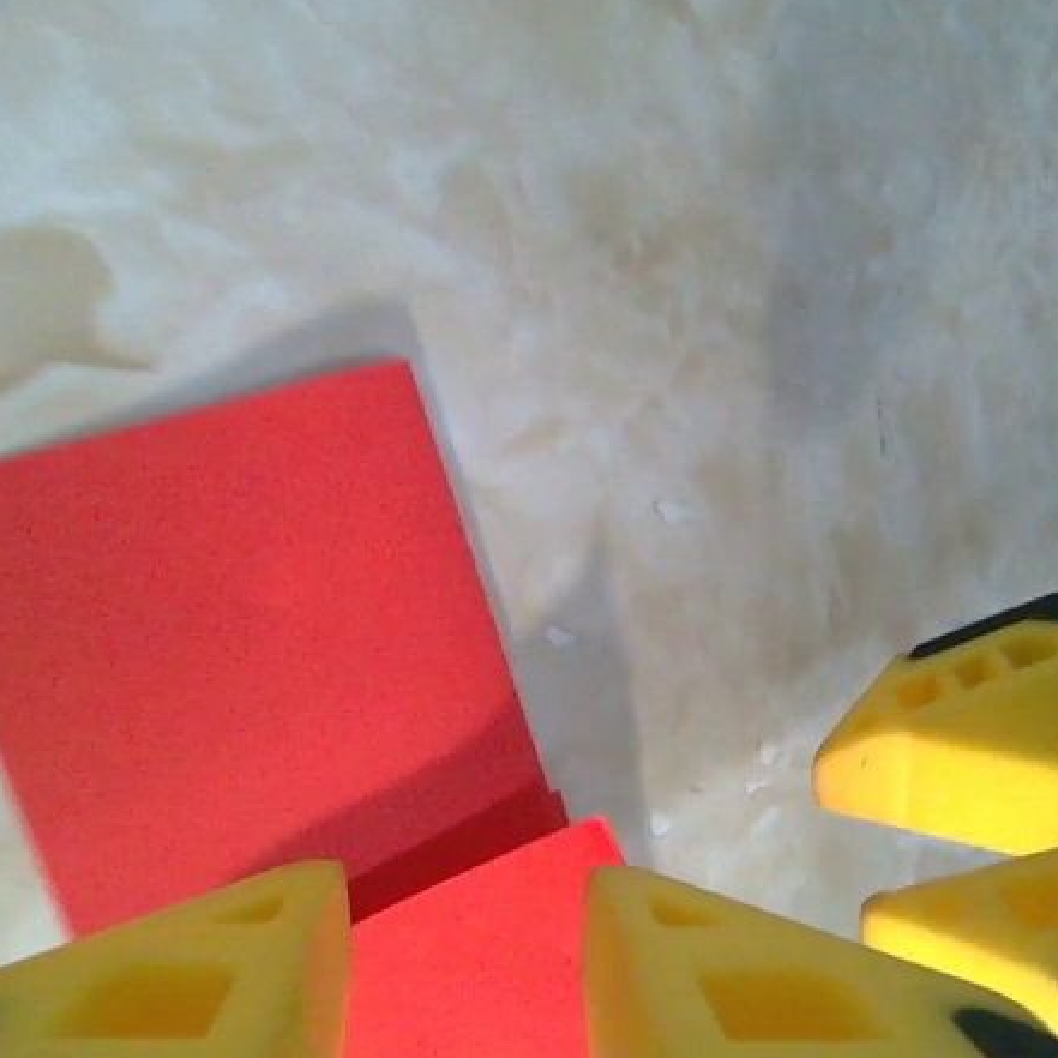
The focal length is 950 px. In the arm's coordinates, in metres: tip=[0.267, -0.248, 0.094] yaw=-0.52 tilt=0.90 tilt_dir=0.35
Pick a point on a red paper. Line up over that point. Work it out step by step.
Red paper: pixel (221, 624)
Going straight down, the gripper lands at: (157, 842)
Offset right in the picture: about 0.009 m
Offset up in the picture: about 0.036 m
Picture right, in the arm's axes = (cos(yaw), sin(yaw)) = (cos(-0.52), sin(-0.52)) = (0.868, -0.497)
Picture up, in the arm's axes = (-sin(yaw), cos(yaw)) = (0.497, 0.868)
Move = offset right * picture right + offset up * picture up = 0.009 * (0.868, -0.497) + 0.036 * (0.497, 0.868) = (0.026, 0.027) m
Goal = tip + move = (0.267, -0.248) + (0.026, 0.027) = (0.293, -0.221) m
Length of the move = sqrt(0.026^2 + 0.027^2) = 0.037 m
Lined up already (within 0.02 m)? 0.037 >= 0.02, so no
